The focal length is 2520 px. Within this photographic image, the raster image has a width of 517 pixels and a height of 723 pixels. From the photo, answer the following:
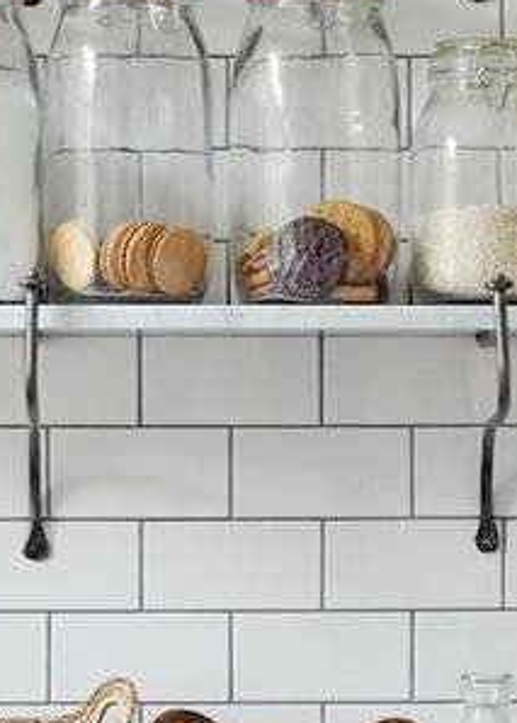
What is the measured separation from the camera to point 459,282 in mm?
2352

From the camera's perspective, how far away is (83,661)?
2.49 meters

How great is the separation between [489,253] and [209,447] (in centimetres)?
36

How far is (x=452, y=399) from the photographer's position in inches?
99.4

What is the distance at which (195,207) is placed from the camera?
2.34 metres

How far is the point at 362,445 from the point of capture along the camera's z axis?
99.2 inches

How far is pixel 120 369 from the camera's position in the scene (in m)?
2.50

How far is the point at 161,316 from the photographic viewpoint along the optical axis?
2277 millimetres

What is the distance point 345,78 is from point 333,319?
0.79 ft

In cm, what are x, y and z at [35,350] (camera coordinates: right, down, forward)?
(-20, -1, 228)

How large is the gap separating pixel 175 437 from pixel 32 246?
0.95 ft

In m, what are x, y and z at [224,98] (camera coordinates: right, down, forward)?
(-0.03, -0.26, 2.53)

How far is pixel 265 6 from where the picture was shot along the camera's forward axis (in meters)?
2.37

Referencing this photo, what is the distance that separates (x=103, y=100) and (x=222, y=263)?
0.24m

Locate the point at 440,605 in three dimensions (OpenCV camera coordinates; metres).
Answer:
(0.18, 0.24, 2.51)

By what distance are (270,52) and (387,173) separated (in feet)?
0.51

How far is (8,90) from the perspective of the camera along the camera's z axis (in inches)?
91.3

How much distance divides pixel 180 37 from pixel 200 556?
513 mm
